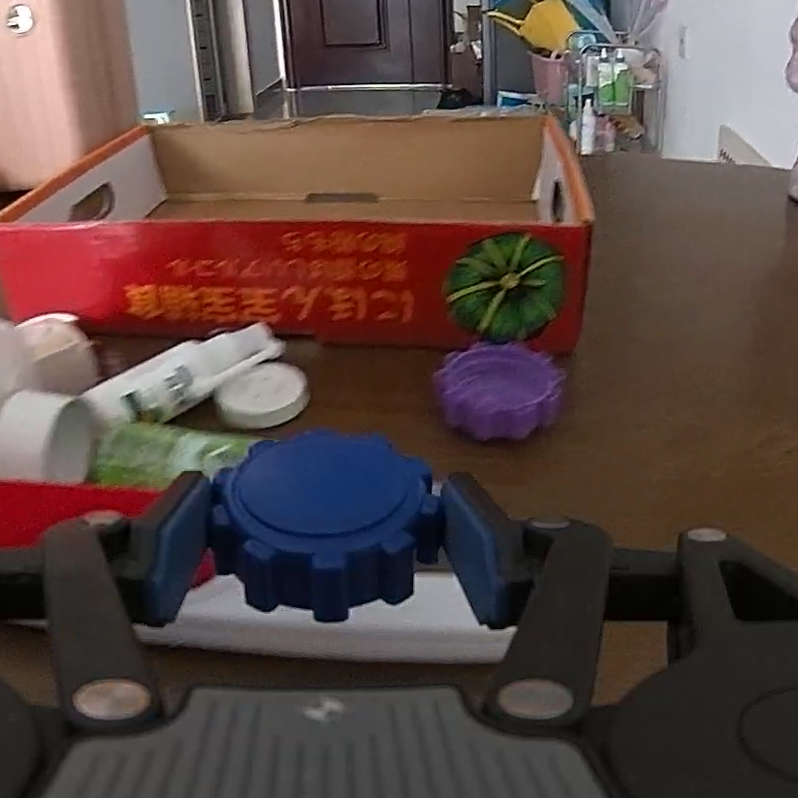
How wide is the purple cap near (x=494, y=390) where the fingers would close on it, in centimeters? Roughly 5.2 centimeters.
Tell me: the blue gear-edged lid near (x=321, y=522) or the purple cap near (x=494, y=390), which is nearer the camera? The blue gear-edged lid.
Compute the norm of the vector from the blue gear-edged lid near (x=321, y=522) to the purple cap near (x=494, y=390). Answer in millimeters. Roughly 189 millimeters.
